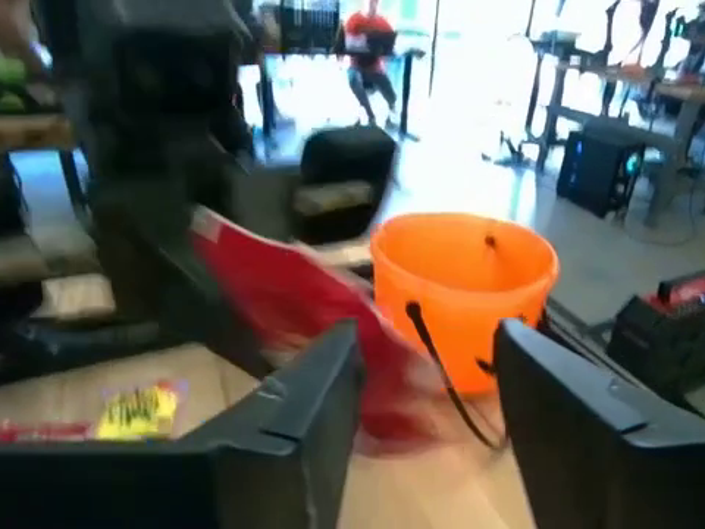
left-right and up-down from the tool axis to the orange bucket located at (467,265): 7.4 cm right, 13.8 cm down.
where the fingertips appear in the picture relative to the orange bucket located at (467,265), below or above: Below.
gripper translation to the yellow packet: 22.2 cm left, 20.5 cm down, 22.6 cm forward.
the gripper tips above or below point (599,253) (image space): Below.
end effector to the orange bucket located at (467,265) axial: 40.5 cm.
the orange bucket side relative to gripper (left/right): Right.
